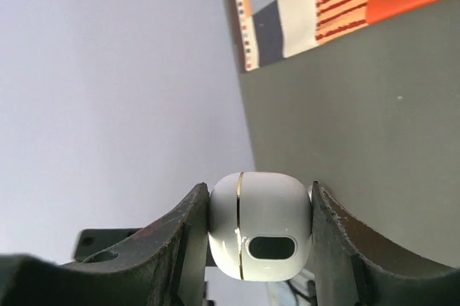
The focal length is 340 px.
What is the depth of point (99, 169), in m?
0.616
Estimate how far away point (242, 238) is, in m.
0.137
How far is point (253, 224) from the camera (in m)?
0.136
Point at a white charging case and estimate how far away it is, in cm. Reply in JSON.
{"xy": [260, 211], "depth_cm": 13.7}
